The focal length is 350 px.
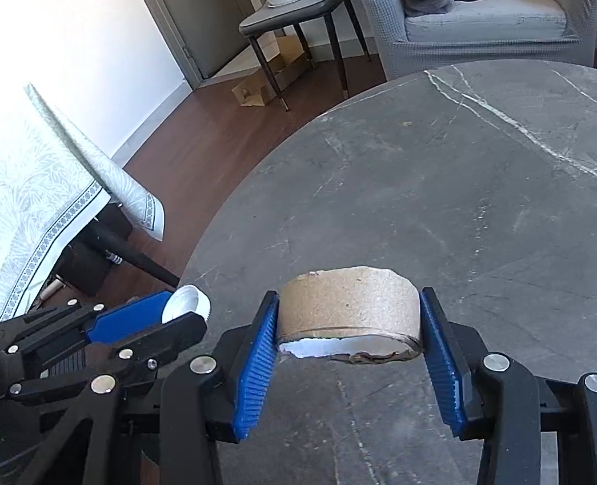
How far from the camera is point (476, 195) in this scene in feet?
0.65

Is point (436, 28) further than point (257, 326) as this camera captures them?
Yes

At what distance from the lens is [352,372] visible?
0.545 ft

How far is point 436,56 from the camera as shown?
0.84m

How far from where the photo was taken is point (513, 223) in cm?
17.5

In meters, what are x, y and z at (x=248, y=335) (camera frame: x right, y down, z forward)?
(-0.014, 0.026, 0.095)

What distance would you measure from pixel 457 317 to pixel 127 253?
2.566ft

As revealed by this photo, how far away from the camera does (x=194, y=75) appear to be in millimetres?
2163

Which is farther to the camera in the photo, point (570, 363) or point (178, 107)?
point (178, 107)

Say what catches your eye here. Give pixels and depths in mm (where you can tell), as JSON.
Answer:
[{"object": "short brown cardboard tape core", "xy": [350, 313], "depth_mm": 94}, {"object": "lid", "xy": [187, 303]}]

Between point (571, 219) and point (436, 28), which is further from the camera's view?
point (436, 28)

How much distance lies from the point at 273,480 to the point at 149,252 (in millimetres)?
1202

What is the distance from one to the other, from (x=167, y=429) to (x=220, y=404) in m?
0.01

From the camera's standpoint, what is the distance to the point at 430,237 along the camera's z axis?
0.20 meters

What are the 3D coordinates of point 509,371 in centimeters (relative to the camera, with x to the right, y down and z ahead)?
(4.8, 3.2, 6.8)

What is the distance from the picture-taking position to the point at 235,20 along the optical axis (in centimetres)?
228.3

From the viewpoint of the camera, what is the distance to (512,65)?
0.26 meters

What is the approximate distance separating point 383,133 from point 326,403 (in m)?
0.21
